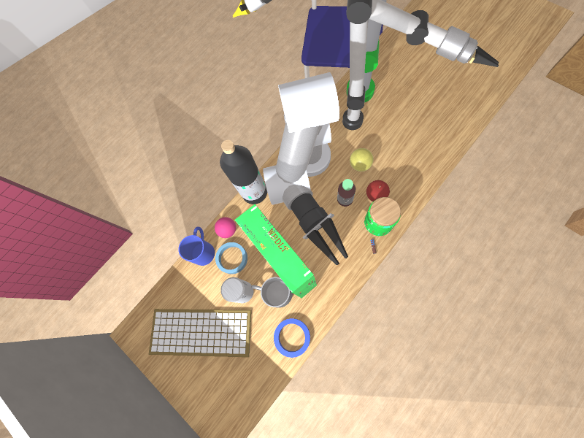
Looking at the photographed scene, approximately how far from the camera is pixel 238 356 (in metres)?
0.91

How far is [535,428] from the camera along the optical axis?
5.199ft

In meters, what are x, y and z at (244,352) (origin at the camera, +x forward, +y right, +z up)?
(0.908, -0.135, -0.383)

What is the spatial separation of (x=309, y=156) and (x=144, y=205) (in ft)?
5.63

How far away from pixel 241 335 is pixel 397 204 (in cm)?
58.1

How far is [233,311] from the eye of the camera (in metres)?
0.95

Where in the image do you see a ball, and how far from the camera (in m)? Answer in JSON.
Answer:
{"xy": [225, 227], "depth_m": 0.970}

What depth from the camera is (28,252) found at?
5.074 feet

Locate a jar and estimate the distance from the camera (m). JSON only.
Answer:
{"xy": [382, 216], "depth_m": 0.872}

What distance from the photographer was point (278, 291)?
37.78 inches

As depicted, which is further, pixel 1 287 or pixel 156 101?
pixel 156 101

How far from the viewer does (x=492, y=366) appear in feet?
5.51

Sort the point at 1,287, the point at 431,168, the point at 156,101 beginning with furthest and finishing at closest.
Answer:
the point at 156,101
the point at 1,287
the point at 431,168

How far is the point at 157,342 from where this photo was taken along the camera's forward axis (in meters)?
0.94

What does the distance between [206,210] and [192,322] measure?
1.23 m

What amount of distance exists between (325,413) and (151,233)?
1.51 metres

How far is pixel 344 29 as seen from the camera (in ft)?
5.99

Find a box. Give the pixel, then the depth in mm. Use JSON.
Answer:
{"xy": [277, 252], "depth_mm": 703}

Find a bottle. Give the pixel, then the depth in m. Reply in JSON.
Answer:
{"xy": [243, 172], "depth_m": 0.829}

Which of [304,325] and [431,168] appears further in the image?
[431,168]

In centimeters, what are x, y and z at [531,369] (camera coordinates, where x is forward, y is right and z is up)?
(165.8, 124.8, -78.7)
